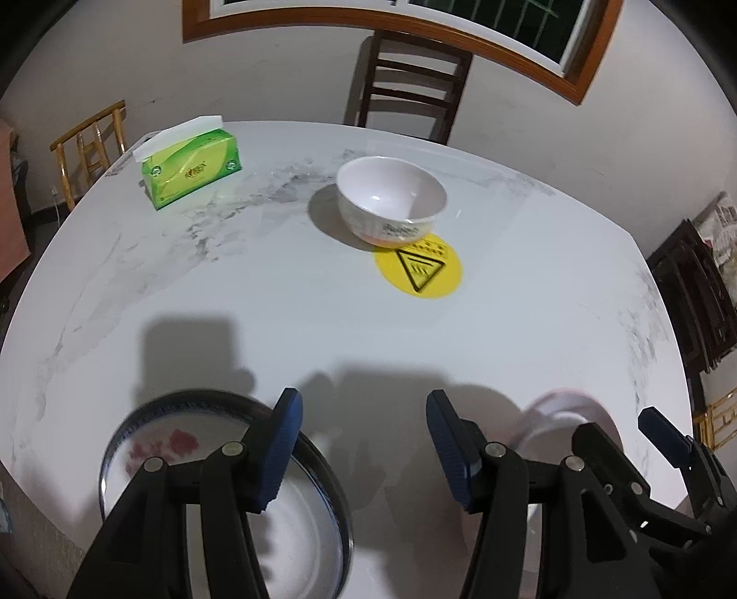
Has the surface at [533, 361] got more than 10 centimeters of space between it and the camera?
yes
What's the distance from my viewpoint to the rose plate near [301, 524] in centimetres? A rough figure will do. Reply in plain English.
The rose plate near [301, 524] sits 15 centimeters from the camera.
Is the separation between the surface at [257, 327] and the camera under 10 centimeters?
no
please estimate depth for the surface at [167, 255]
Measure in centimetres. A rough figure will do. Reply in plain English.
The distance between the lens and the surface at [167, 255] is 24 centimeters.
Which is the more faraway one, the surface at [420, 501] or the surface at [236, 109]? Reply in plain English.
Between the surface at [420, 501] and the surface at [236, 109], the more distant from the lens is the surface at [236, 109].
